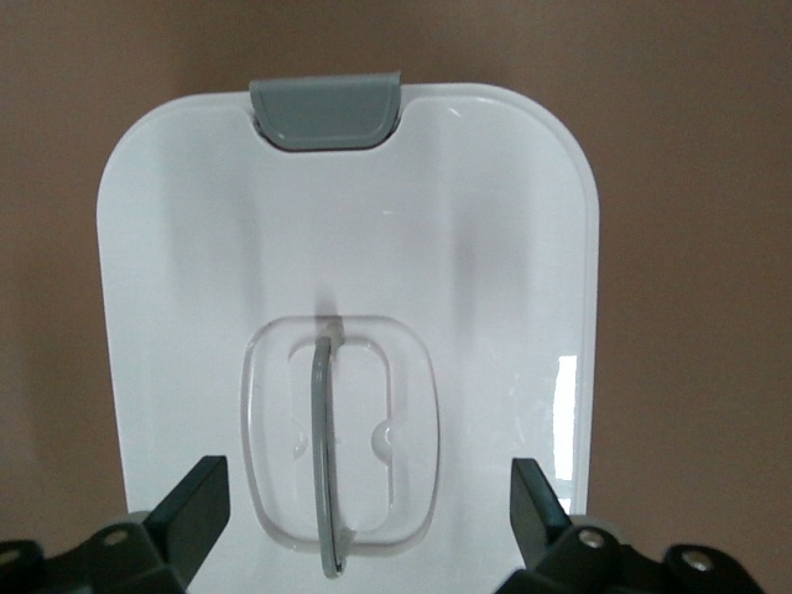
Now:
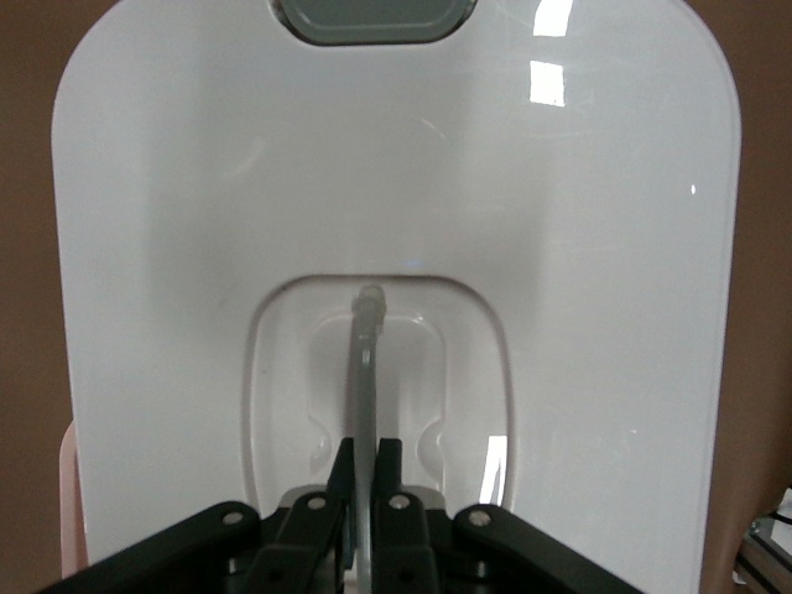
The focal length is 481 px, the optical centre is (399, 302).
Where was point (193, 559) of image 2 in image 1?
on the gripper
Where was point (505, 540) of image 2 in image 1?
on the gripper
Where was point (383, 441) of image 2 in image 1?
moved
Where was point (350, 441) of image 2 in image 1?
moved
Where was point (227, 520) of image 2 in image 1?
on the gripper
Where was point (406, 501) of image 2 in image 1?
on the gripper
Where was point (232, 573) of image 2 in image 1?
on the gripper
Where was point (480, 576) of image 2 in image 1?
on the gripper
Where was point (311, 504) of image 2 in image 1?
on the gripper
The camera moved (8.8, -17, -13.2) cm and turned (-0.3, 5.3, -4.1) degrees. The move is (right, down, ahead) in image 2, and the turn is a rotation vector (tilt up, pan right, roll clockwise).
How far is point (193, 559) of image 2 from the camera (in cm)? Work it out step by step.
Same point in image 1: it moves with the camera, so can't triangulate
Depth: about 9.8 cm
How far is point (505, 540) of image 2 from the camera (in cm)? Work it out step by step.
Same point in image 1: it moves with the camera, so can't triangulate
Depth: about 10.2 cm
